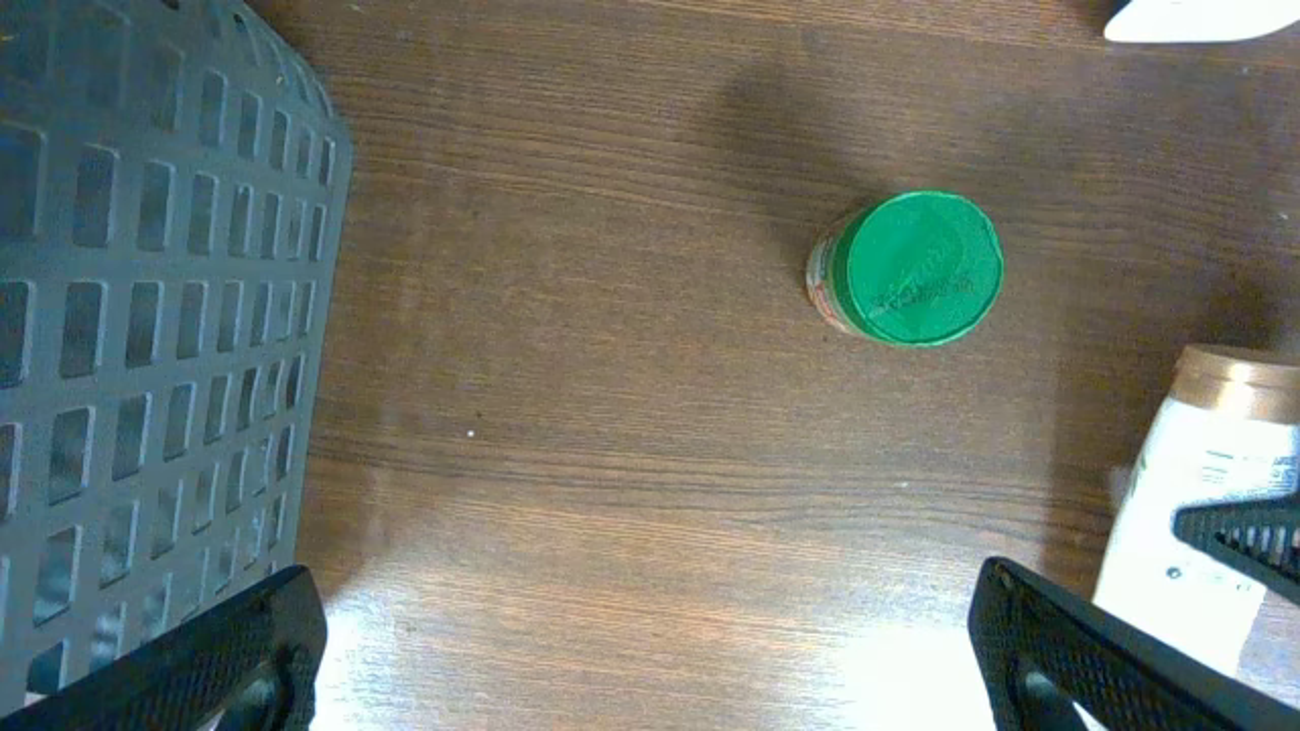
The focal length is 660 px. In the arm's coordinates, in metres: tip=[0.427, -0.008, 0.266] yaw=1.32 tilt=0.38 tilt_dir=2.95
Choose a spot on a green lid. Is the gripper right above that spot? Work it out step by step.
Green lid: pixel (919, 254)
Going straight down, the gripper lands at: (663, 389)
Error right in the image ≈ 0.108 m
Error up in the image ≈ 0.067 m
Image right, in the arm's axes = (cos(yaw), sin(yaw)) = (cos(1.32), sin(1.32)) = (0.248, 0.969)
Image up, in the arm's axes = (-sin(yaw), cos(yaw)) = (-0.969, 0.248)
Move = error right × image right + error up × image up = 0.108 × (0.248, 0.969) + 0.067 × (-0.969, 0.248) = (-0.038, 0.121) m
New position = tip + move = (0.427, -0.008) + (-0.038, 0.121) = (0.389, 0.113) m
Length of the move = √((-0.038)² + 0.121²) = 0.127 m
Lined up (within 0.02 m)? 0.127 ≥ 0.02, so no
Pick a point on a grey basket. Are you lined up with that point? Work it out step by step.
Grey basket: pixel (177, 149)
Going straight down, the gripper lands at: (663, 389)
Error right in the image ≈ -0.156 m
Error up in the image ≈ 0.093 m
Image right, in the arm's axes = (cos(yaw), sin(yaw)) = (cos(1.32), sin(1.32)) = (0.248, 0.969)
Image up, in the arm's axes = (-sin(yaw), cos(yaw)) = (-0.969, 0.248)
Move = error right × image right + error up × image up = -0.156 × (0.248, 0.969) + 0.093 × (-0.969, 0.248) = (-0.129, -0.128) m
New position = tip + move = (0.427, -0.008) + (-0.129, -0.128) = (0.298, -0.136) m
Length of the move = √((-0.129)² + (-0.128)²) = 0.182 m
Lined up (within 0.02 m)? 0.182 ≥ 0.02, so no
